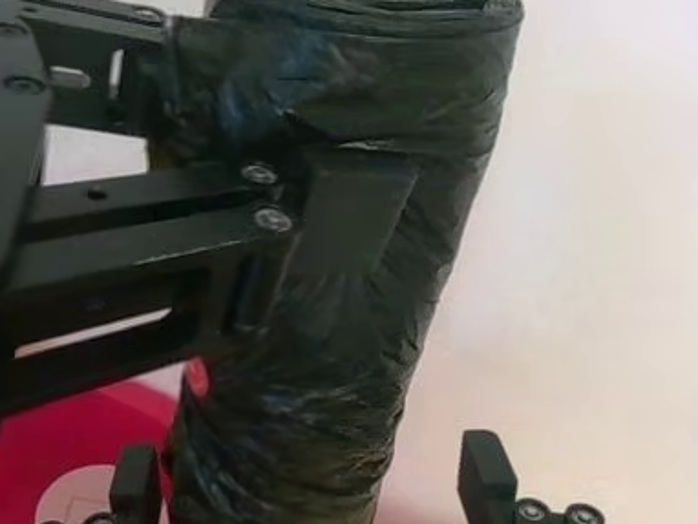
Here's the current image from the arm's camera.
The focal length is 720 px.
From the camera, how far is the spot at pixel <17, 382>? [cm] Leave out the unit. 8.7
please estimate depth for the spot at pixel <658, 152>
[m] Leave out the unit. 0.242
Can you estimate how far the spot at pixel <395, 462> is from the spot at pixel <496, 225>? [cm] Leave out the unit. 12.5
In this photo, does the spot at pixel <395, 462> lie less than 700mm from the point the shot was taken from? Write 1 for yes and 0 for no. 1
